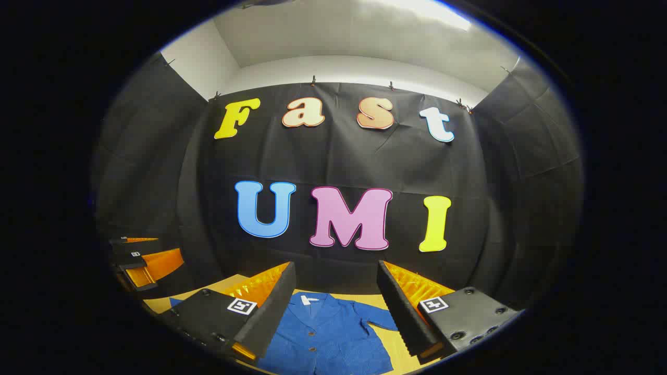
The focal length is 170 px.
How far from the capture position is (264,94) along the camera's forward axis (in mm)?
845

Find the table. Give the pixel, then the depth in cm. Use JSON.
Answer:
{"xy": [365, 298], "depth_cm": 69.6}

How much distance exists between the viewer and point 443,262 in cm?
70.6

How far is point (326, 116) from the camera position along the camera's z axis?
2.949 feet

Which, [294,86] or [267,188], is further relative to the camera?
[294,86]

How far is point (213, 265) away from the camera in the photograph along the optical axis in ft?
2.216

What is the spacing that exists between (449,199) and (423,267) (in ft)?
1.502

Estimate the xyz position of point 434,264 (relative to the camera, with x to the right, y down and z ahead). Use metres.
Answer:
(0.546, 0.453, 0.707)

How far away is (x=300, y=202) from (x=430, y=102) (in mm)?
1338

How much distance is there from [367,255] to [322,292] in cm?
33.9

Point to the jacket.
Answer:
[328, 334]

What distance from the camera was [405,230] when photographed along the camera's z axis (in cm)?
74.5

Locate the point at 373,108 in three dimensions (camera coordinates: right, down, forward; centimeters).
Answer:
(25.9, -62.6, 95.4)

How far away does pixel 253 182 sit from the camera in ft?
2.585

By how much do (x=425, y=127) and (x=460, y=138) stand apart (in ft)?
1.080

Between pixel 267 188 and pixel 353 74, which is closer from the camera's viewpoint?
pixel 267 188

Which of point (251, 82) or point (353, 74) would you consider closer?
point (251, 82)

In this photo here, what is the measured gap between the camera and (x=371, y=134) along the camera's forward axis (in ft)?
2.891

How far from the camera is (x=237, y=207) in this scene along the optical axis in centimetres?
76.1
